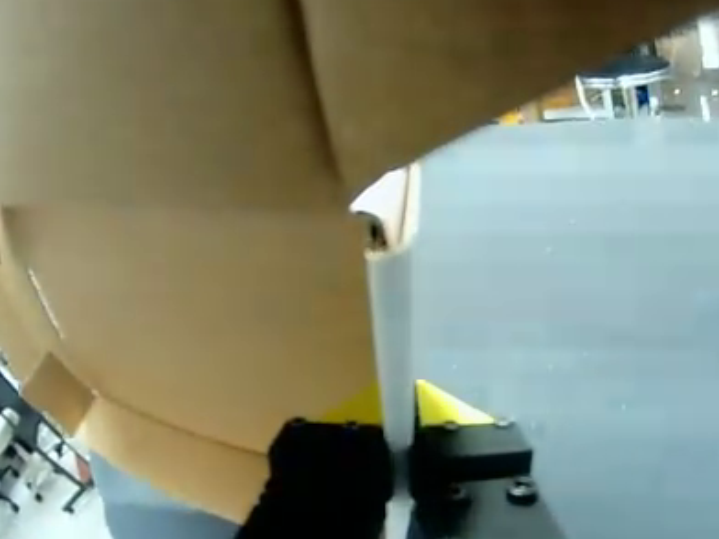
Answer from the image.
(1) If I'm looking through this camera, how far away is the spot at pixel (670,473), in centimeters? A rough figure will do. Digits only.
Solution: 11
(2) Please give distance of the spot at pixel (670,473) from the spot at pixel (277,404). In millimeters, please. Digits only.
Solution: 166
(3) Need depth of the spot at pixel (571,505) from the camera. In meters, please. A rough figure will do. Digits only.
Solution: 0.12
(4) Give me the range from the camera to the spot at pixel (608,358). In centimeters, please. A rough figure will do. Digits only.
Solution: 17
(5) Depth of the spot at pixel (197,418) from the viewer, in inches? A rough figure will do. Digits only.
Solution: 6
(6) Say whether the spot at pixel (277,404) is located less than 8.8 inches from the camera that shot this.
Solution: Yes.
